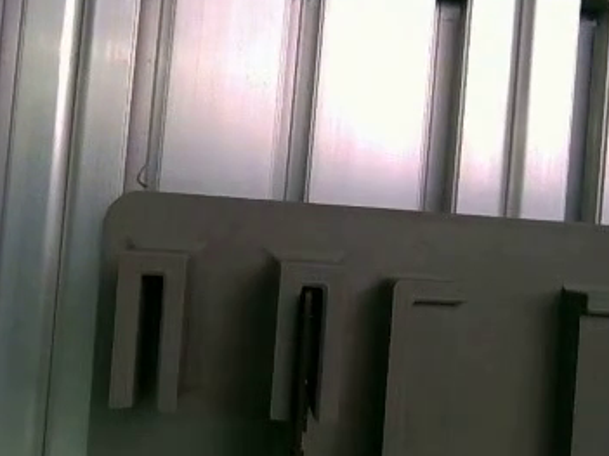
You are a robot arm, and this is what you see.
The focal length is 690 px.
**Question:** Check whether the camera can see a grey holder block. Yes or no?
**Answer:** Yes

